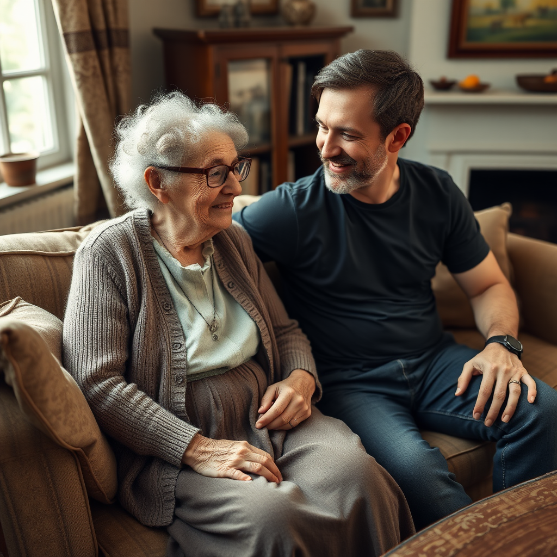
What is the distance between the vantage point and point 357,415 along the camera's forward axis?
1.49 metres

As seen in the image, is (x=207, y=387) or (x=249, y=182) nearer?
(x=207, y=387)

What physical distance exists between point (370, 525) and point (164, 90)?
2.43 m

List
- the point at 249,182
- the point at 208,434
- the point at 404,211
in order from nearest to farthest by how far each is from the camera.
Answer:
the point at 208,434 < the point at 404,211 < the point at 249,182

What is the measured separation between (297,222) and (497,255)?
782 millimetres

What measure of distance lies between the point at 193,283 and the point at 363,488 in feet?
1.95

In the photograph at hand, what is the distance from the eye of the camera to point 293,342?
60.0 inches

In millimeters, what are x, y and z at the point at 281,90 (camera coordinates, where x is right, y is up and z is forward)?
(15, 972, 2988)

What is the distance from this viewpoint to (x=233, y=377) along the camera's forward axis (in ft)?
4.47

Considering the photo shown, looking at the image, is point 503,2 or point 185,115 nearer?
point 185,115

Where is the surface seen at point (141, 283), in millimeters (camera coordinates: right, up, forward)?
(-310, -10, 1309)

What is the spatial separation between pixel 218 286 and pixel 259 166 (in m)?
1.78

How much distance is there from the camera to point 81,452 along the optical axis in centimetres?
110

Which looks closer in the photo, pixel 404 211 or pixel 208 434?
pixel 208 434

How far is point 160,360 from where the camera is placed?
1.29 m

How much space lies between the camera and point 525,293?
2.00 meters

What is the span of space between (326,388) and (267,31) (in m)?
1.89

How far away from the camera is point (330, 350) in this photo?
5.39 ft

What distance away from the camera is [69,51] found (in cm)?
220

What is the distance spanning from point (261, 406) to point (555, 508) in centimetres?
64

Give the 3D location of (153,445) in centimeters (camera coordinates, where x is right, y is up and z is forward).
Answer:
(-26, -35, 121)

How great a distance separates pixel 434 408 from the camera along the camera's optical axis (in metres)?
1.55

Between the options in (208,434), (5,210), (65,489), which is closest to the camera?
(65,489)
